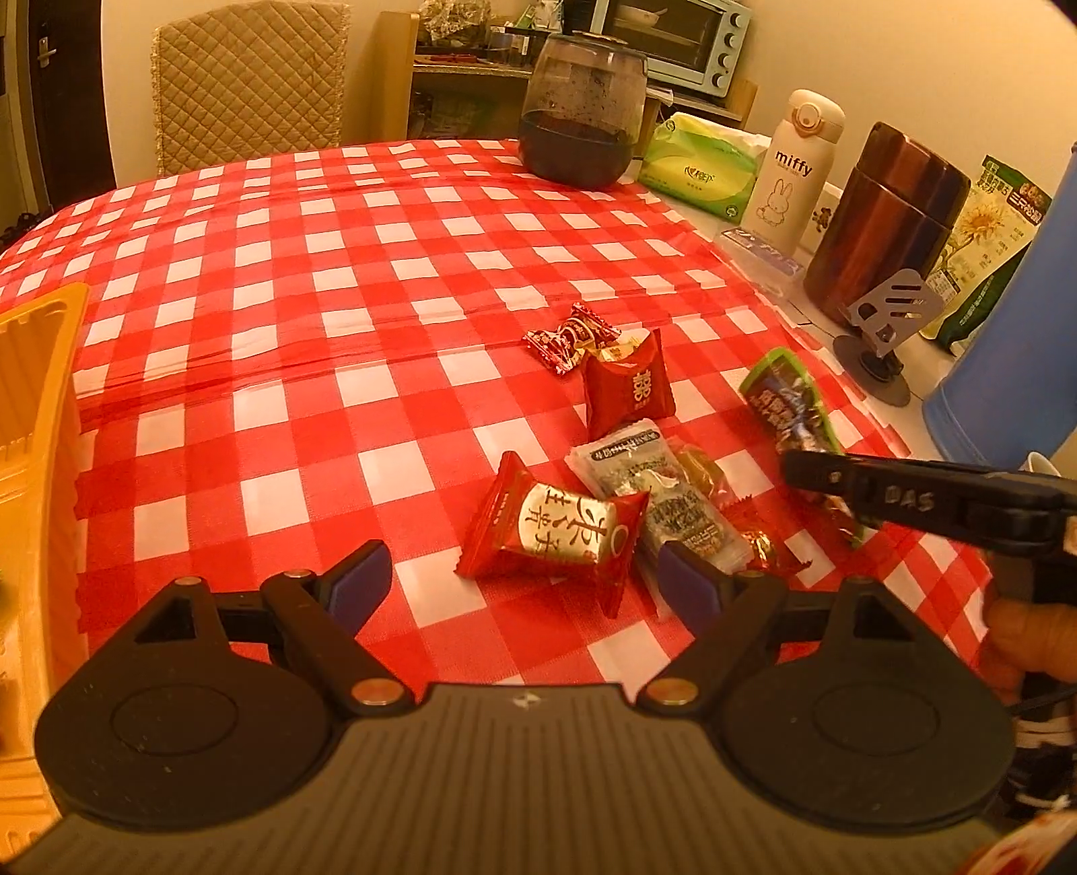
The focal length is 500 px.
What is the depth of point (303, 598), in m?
0.086
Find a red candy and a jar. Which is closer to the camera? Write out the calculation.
Red candy: pixel (552, 534), depth ~ 17.6 cm
Jar: pixel (581, 112), depth ~ 42.5 cm
Compare the depths: 17.6 < 42.5
Closer to the camera: red candy
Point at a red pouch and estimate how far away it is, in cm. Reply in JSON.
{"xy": [625, 390], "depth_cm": 23.6}
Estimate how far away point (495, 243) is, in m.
0.370
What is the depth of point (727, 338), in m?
0.335
